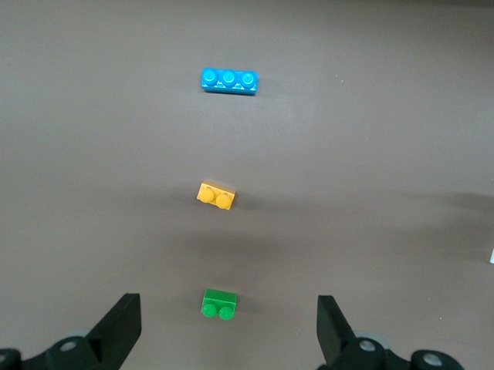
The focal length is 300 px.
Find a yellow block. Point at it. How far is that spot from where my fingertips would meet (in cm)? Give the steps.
Where the fingertips would meet: pixel (230, 301), depth: about 16.4 cm
Yellow block: pixel (213, 194), depth: about 52.8 cm
Forward = object depth - fingertip depth = 52.8 - 16.4 = 36.4 cm
Right of the fingertips: about -5.3 cm
Down from the fingertips: about -5.1 cm
Straight-line distance = sqrt(forward^2 + right^2 + down^2) = sqrt(36.4^2 + (-5.3)^2 + (-5.1)^2) = 37.1 cm
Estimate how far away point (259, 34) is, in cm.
53.3
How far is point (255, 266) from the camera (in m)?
0.598
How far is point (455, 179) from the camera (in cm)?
58.2
